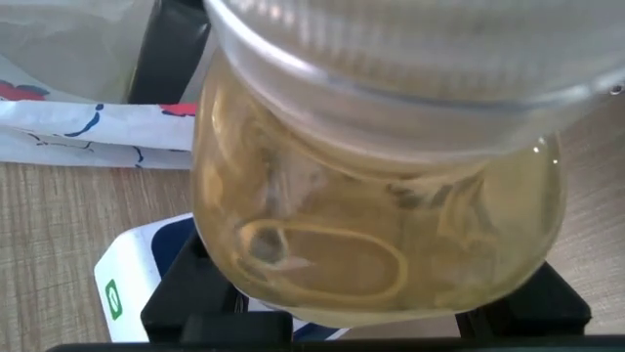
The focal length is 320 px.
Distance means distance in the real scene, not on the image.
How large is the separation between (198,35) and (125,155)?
8.5 cm

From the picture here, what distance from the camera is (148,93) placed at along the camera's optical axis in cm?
22.5

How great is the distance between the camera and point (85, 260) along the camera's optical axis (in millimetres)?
170

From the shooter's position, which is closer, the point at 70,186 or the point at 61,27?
the point at 70,186

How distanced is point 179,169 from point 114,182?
40 millimetres

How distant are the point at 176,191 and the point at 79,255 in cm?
6.9

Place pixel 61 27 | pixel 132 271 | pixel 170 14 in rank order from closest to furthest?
pixel 132 271 < pixel 170 14 < pixel 61 27

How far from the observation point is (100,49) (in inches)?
9.67

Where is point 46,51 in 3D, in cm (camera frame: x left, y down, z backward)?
(18.3, -8.7, -21.9)

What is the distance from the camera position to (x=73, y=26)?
23.0 centimetres

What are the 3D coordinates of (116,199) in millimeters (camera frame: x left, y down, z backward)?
(120, 14, -197)

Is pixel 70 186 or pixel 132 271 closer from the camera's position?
pixel 132 271

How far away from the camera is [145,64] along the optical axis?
0.21 meters

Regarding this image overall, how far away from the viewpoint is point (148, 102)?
230 millimetres

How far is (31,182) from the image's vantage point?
0.17 metres

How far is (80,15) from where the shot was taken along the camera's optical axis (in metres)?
0.23

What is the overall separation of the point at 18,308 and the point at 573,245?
412 mm

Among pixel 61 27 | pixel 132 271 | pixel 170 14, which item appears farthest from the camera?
pixel 61 27

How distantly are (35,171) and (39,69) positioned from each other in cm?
7.9

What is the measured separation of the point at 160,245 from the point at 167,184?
0.09m

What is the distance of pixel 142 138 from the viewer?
6.29 inches

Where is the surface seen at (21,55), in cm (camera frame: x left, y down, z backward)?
(18.9, -7.9, -20.7)

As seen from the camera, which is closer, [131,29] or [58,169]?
[58,169]
